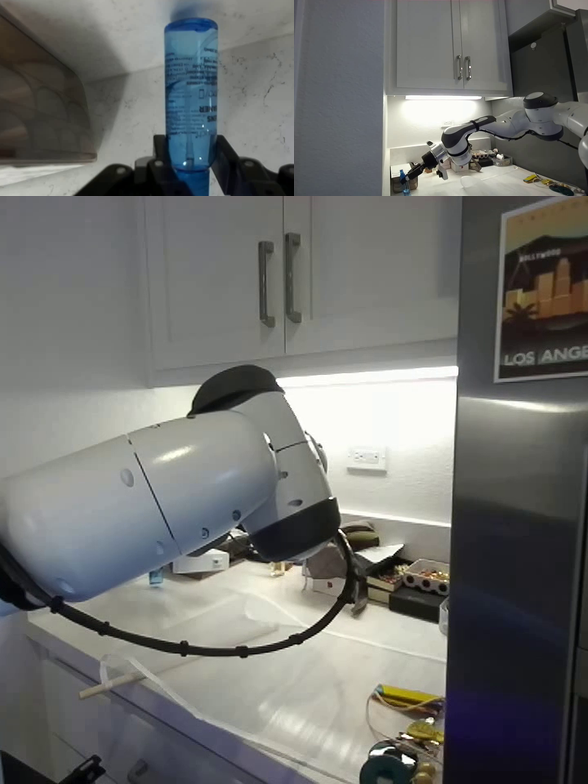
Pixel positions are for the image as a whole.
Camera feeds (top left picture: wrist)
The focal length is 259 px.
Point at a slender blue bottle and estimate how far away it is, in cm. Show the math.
Position in the image: (191, 84)
Opposite edges: (165, 112), (217, 112)
Size in pixels = 217 - 165 = 52 px
Physical size ≈ 3.0 cm
Depth = focal length · physical size / size in pixels = 259 · 3.0 / 52 = 14.9 cm
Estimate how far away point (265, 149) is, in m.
0.22
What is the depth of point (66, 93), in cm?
18.5
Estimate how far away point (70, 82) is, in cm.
19.8
